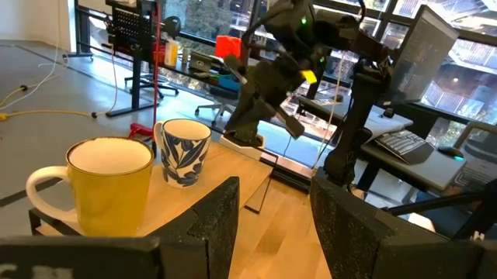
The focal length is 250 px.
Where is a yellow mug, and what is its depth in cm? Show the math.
Location: (107, 170)
Edge pixels: (80, 227), (95, 139)
Apparent span = sqrt((95 - 80)^2 + (227 - 139)^2) = 89 px
True span: about 11.5 cm
Depth = focal length * true span / apparent span = 250 * 11.5 / 89 = 32.3 cm
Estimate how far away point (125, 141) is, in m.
0.351
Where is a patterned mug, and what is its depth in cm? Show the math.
Location: (182, 135)
Edge pixels: (182, 119), (182, 187)
Apparent span = 187 - 119 = 68 px
True span: about 12.6 cm
Depth = focal length * true span / apparent span = 250 * 12.6 / 68 = 46.3 cm
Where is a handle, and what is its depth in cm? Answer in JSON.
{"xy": [52, 171], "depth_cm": 28.6}
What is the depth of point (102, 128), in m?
2.466
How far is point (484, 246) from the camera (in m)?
0.035
